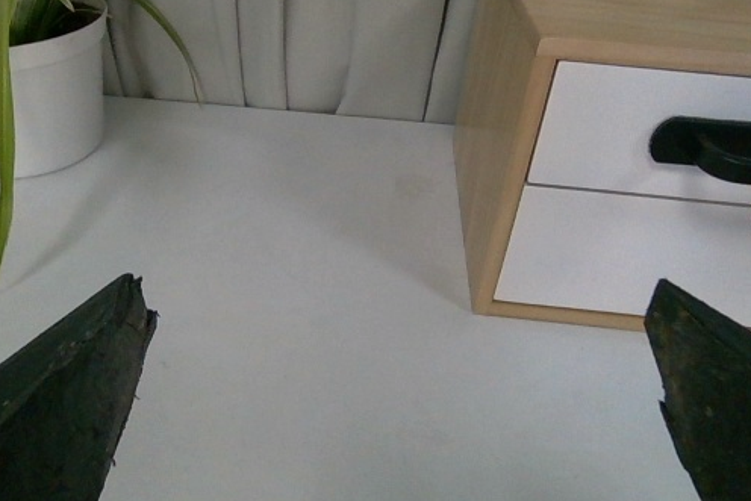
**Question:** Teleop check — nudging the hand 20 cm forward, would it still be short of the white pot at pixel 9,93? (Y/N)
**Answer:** Y

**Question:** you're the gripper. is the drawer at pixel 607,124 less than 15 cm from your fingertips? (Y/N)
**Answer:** N

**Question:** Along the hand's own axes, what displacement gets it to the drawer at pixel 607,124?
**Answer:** right: 14.5 cm / down: 7.4 cm / forward: 23.4 cm

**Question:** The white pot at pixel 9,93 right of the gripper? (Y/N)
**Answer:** N

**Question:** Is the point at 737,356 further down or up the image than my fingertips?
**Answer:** down

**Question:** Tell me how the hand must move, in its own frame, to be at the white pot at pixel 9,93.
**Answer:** left: 23.0 cm / down: 8.3 cm / forward: 30.6 cm

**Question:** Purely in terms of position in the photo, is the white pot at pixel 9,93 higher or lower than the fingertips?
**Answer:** higher

